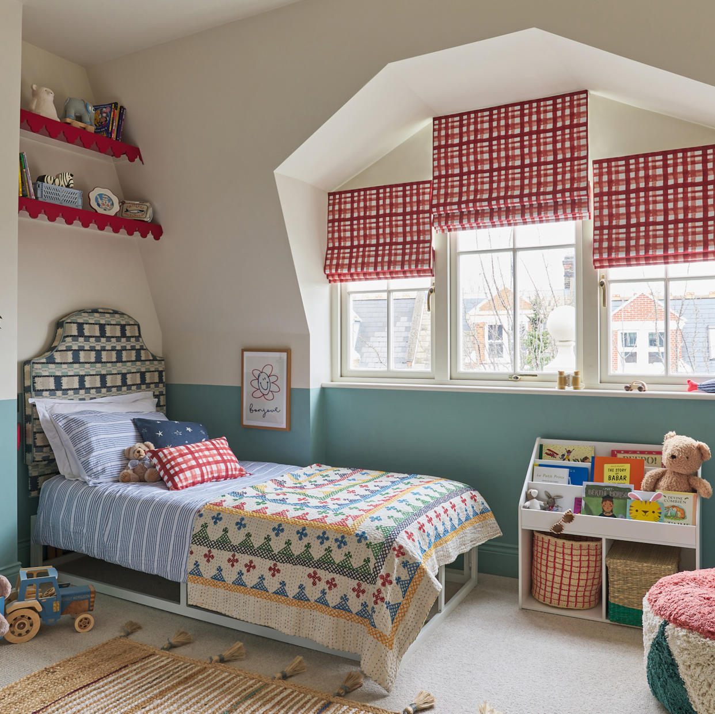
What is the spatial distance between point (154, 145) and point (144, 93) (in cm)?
27

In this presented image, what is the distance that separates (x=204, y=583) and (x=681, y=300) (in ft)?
8.18

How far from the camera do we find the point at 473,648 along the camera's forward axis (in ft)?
8.01

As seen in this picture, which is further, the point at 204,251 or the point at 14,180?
the point at 204,251

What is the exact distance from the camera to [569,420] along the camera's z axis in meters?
3.06

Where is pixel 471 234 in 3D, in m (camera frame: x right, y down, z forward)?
(0.62, -0.67, 3.38)

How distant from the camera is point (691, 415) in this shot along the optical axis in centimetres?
280

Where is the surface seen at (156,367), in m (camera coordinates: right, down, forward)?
(-1.29, 0.07, 4.00)

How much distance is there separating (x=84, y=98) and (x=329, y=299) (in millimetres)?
1789

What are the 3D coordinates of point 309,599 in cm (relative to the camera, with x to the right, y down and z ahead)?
(-18, 90, 230)

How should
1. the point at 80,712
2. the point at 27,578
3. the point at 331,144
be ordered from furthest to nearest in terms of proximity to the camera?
the point at 331,144 → the point at 27,578 → the point at 80,712

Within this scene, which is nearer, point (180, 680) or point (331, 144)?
point (180, 680)

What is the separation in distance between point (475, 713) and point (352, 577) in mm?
583

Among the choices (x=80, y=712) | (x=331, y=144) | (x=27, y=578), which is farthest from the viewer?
(x=331, y=144)

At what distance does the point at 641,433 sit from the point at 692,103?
1.45m

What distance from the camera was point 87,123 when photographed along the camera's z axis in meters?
3.31

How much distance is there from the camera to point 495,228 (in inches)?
131

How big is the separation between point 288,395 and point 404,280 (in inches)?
37.6

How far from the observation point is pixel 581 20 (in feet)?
7.78

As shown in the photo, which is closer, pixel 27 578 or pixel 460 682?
pixel 460 682

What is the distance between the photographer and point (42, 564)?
3213 millimetres

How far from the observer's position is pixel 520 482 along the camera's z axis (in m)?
3.18

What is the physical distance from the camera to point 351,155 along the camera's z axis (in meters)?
3.42
